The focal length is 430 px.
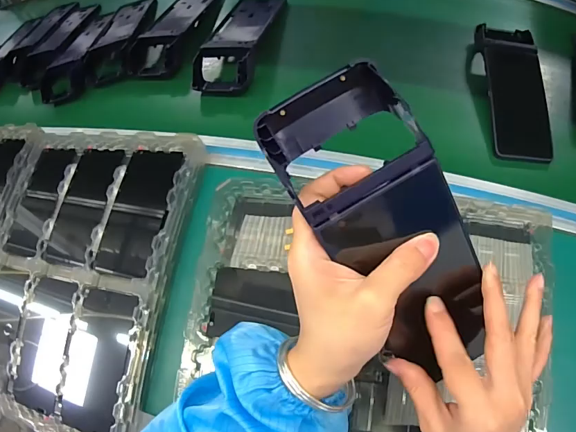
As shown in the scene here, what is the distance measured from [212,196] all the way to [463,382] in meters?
0.348

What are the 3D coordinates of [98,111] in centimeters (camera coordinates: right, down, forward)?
(-30.2, -17.2, 61.9)

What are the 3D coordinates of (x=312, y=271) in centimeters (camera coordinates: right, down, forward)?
(1.4, 3.1, 23.7)

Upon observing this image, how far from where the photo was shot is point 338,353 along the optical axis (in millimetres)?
228

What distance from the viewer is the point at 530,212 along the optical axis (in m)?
0.420

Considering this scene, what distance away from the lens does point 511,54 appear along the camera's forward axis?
48.7cm

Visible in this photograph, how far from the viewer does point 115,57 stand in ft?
1.974

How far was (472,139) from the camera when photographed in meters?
0.478

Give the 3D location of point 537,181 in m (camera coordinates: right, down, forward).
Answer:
(0.290, -0.049, 0.440)

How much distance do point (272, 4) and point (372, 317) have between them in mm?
572

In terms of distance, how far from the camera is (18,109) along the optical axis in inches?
26.57

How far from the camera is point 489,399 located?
213 mm

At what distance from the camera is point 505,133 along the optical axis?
46.1cm

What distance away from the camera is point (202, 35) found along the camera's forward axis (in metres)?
0.629
